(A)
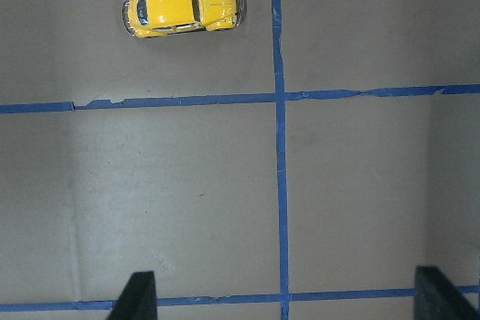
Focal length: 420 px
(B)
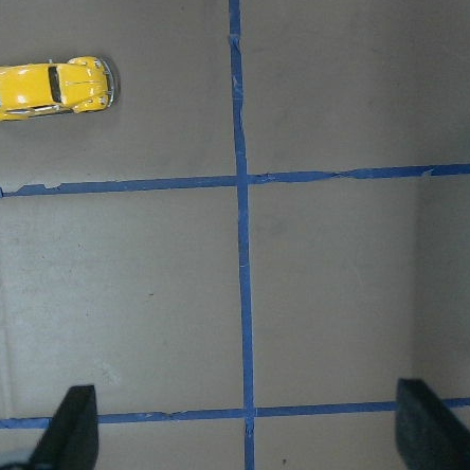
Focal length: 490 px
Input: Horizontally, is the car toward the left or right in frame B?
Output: left
